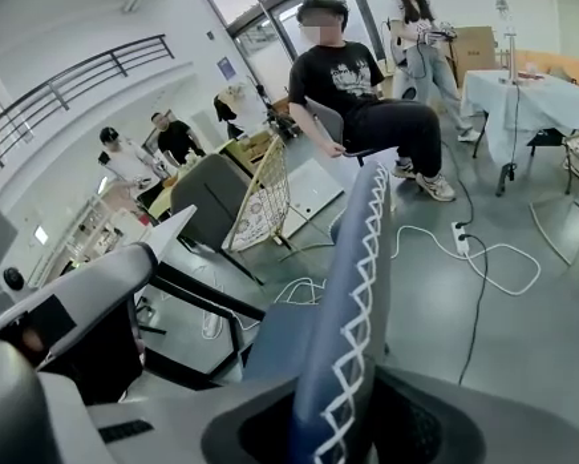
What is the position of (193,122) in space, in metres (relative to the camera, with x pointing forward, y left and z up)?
(4.467, 2.261, 2.493)

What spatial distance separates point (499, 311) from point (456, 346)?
9.79 inches

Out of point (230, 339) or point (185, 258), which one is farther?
point (185, 258)

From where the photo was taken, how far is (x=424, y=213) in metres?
1.031

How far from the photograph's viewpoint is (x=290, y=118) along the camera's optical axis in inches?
149.41

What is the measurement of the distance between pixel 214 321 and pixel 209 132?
4646mm

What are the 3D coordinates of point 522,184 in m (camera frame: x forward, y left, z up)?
(0.737, -1.413, 0.403)

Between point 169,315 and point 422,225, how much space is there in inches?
94.24

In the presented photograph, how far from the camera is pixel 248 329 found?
1.198 meters

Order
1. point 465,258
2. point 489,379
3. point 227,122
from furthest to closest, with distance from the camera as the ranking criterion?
point 227,122
point 465,258
point 489,379

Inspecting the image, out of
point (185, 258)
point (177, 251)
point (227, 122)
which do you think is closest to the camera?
point (185, 258)

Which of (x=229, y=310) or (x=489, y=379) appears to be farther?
(x=229, y=310)

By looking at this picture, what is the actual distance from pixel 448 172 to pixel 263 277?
5.116 ft

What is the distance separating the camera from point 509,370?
32.2 centimetres

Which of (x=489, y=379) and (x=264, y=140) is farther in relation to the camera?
(x=264, y=140)

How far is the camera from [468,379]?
40.4cm

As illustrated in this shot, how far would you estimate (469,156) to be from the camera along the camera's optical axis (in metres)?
1.156

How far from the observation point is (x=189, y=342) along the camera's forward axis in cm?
145.1

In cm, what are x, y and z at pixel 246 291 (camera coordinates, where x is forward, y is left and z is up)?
(144.4, 32.5, -42.4)

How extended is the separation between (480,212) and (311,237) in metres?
1.117

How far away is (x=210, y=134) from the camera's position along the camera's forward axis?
4.742 m

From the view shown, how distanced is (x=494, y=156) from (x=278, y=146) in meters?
1.033

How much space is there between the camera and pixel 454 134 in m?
1.446
